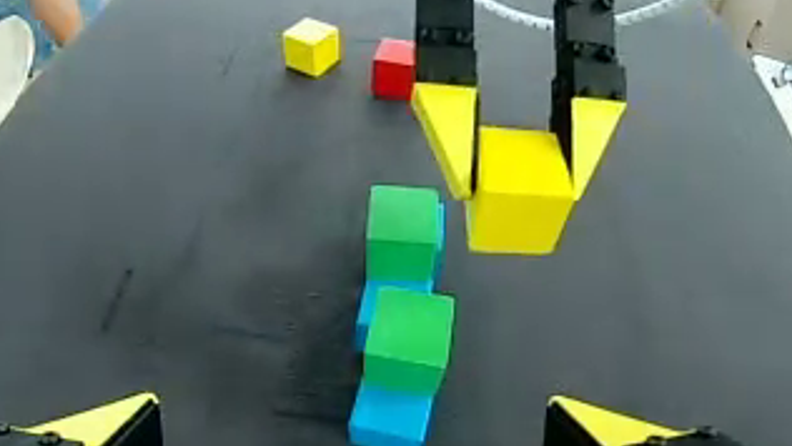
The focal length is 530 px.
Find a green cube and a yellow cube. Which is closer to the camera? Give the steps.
Green cube: at (412, 326), depth: about 19.4 cm
Yellow cube: at (522, 201), depth: about 16.1 cm
Depths: 16.1 < 19.4
Answer: yellow cube
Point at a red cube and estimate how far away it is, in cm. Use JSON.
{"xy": [394, 56], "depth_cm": 35.3}
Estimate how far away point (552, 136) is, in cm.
17.5
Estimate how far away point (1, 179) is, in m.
0.327
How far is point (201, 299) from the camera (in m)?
0.267
